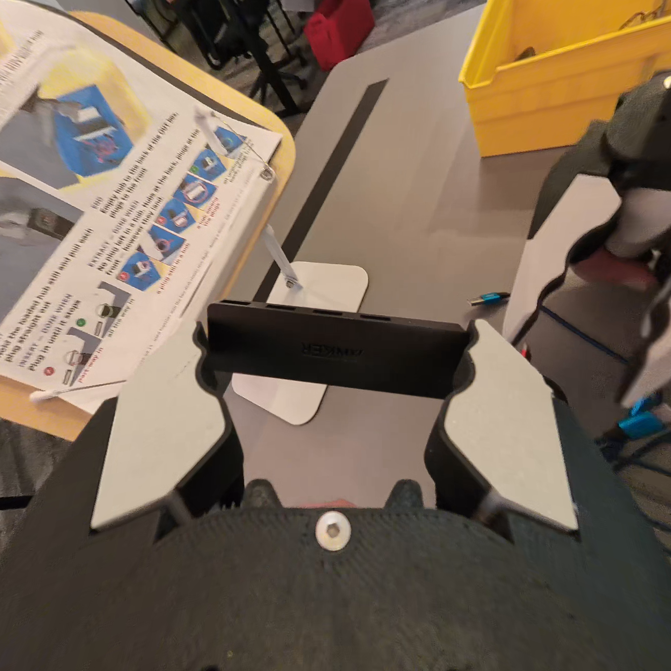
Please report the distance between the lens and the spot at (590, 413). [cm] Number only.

22.2

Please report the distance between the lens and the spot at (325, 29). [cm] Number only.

197.3

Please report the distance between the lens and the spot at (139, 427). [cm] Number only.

7.1

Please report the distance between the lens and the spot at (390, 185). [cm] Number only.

42.4

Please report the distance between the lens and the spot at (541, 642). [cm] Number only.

3.8

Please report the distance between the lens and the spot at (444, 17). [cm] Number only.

173.3

